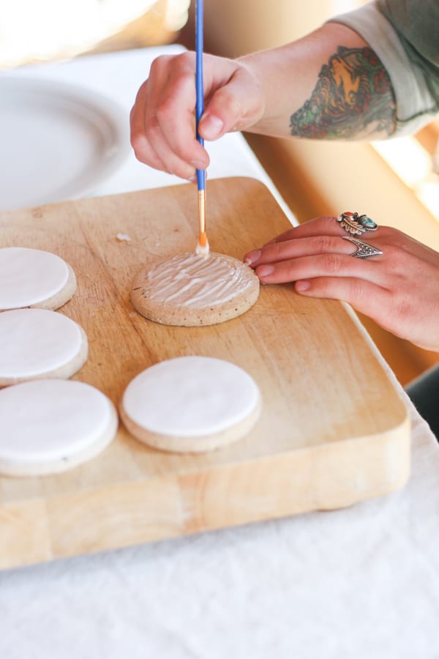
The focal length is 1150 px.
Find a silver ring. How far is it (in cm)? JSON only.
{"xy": [362, 248], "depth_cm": 59.2}
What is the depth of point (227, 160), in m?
0.72
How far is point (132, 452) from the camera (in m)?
0.48
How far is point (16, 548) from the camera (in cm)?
47.1
